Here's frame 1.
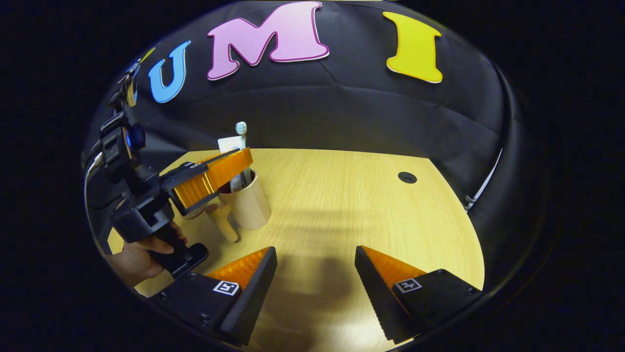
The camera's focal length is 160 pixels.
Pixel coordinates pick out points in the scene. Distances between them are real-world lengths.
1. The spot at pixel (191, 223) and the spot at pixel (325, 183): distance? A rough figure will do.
338 mm
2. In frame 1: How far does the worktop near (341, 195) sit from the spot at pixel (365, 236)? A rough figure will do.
118 mm
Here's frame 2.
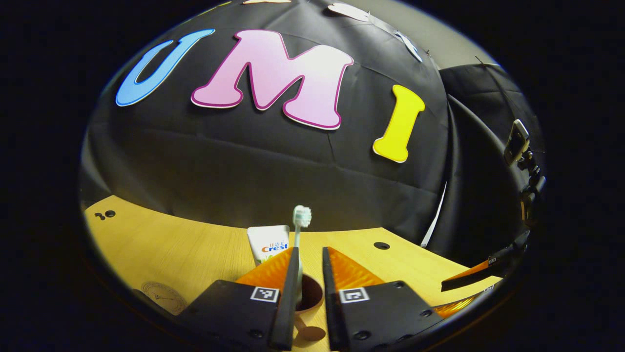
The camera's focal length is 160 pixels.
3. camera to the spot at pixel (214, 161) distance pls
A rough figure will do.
301 mm
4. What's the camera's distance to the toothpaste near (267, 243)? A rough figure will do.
141 mm
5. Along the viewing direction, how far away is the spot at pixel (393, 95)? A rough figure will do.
405 mm
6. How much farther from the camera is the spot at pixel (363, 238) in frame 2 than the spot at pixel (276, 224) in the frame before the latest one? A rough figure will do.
134 mm
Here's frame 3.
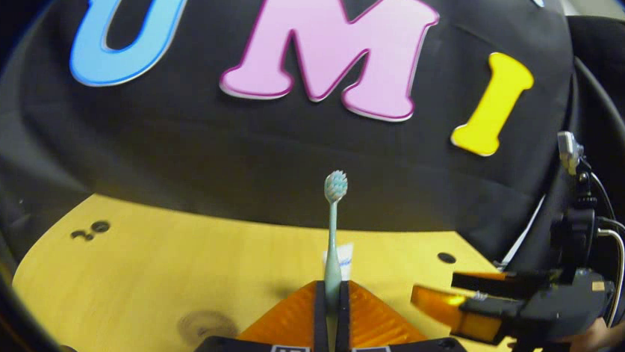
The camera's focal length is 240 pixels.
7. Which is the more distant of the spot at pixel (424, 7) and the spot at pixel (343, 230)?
the spot at pixel (343, 230)
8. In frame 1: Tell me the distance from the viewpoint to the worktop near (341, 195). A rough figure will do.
329 mm
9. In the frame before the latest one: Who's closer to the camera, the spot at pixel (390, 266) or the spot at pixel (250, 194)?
the spot at pixel (390, 266)
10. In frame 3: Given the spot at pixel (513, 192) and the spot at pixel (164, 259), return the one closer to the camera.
the spot at pixel (164, 259)
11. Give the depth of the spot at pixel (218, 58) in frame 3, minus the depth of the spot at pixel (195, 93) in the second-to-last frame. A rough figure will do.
119 mm
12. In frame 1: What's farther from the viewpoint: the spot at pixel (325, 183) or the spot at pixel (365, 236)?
the spot at pixel (325, 183)
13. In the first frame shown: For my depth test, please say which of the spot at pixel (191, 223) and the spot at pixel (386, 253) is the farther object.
the spot at pixel (191, 223)
